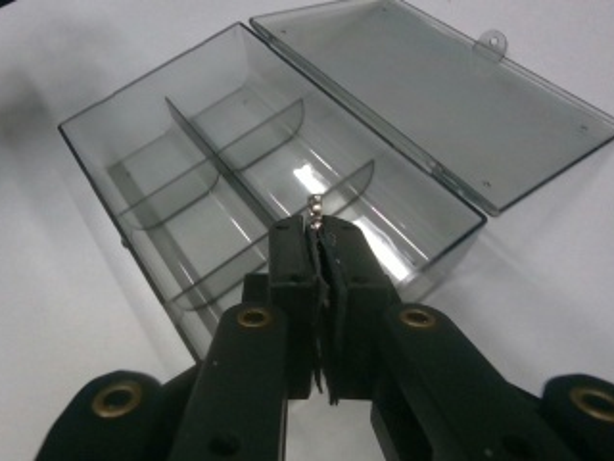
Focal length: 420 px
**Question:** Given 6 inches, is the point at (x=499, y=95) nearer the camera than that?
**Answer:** No

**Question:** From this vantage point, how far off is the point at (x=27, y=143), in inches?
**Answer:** 10.8 inches

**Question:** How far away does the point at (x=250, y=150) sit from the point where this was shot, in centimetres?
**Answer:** 25.2 centimetres

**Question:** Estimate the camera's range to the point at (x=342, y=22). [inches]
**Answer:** 12.0 inches

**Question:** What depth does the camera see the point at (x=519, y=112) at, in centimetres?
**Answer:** 25.2 centimetres

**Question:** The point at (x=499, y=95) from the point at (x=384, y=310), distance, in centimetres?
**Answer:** 23.0 centimetres

